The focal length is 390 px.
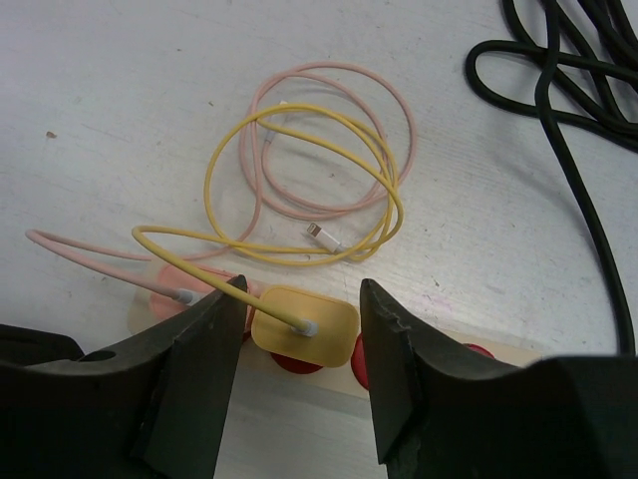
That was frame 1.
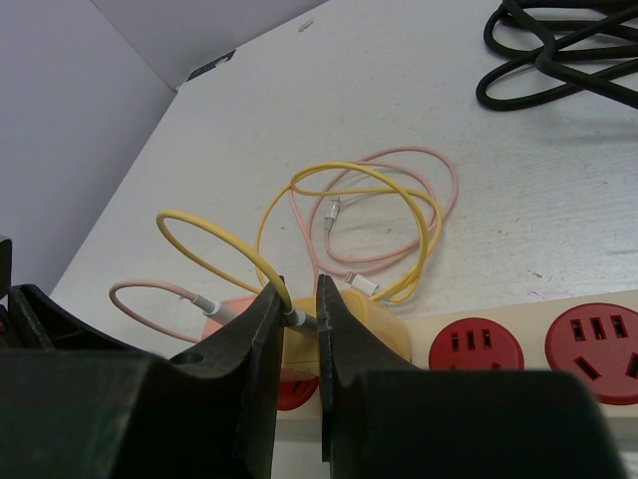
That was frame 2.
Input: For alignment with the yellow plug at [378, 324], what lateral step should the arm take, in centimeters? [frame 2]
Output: right 3.0 centimetres
